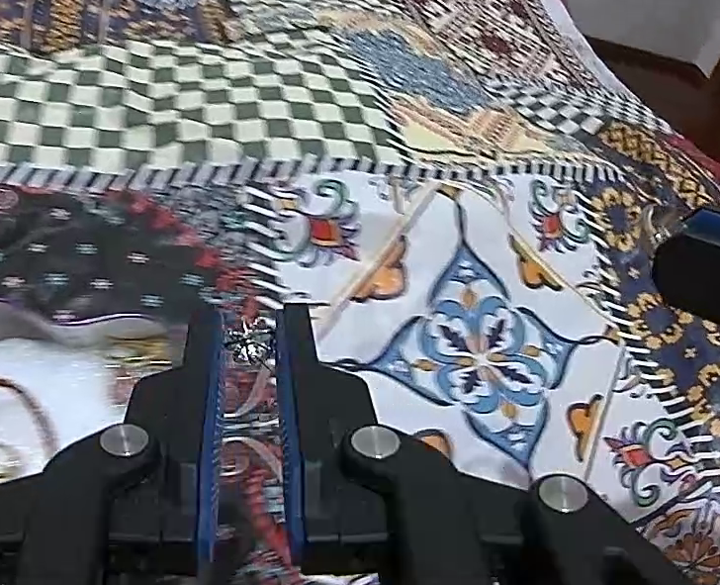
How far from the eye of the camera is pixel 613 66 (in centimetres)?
197.8

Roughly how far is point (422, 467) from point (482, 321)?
22.3 centimetres

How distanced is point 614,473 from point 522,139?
0.219m

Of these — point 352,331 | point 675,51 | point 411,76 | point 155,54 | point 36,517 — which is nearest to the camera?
point 36,517

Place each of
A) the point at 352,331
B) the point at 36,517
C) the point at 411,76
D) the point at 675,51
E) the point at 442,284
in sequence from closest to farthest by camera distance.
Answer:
the point at 36,517 < the point at 352,331 < the point at 442,284 < the point at 411,76 < the point at 675,51

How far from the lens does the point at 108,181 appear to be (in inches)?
10.62

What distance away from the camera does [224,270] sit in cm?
26.8

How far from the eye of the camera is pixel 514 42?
25.93 inches

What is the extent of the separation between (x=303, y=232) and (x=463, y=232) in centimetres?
8.2

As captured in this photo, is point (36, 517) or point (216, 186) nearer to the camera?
point (36, 517)

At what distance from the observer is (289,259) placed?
0.921 feet

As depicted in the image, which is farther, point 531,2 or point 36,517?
point 531,2

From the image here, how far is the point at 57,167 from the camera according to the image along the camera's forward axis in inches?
10.29

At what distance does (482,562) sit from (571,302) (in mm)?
281

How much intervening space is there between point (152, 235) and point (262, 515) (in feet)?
0.449

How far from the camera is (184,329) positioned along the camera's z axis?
242 millimetres

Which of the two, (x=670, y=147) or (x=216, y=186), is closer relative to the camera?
(x=216, y=186)

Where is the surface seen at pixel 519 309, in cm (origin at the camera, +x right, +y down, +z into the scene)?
(8.3, 1.1, 31.1)

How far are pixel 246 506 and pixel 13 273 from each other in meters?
0.136

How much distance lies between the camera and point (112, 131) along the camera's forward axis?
0.284 m

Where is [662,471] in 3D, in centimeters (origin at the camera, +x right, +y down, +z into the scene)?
(15.2, 9.5, 27.0)

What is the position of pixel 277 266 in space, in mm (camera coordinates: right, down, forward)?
(-38, -12, 277)

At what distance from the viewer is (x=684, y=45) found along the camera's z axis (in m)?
2.038
